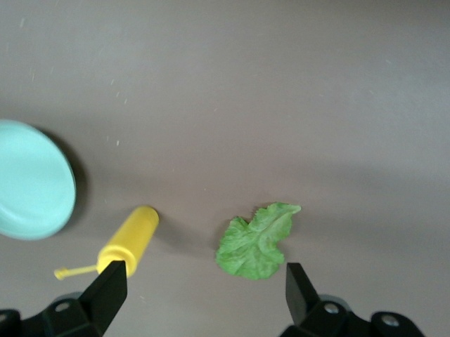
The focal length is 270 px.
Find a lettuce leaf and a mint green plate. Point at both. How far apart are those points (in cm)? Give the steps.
Lettuce leaf: pixel (247, 253), depth ≈ 46.5 cm
Mint green plate: pixel (36, 175), depth ≈ 46.3 cm
Gap in the image plane ≈ 38.6 cm
Depth gap = 46.5 − 46.3 = 0.2 cm
Straight-line distance = √(gap in the image plane² + depth gap²) = √(38.6² + 0.2²) = 38.6 cm
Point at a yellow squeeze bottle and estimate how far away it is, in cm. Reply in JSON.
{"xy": [127, 245], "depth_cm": 34.3}
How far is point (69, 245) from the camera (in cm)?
49.8
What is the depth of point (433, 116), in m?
0.40
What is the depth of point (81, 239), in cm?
49.4
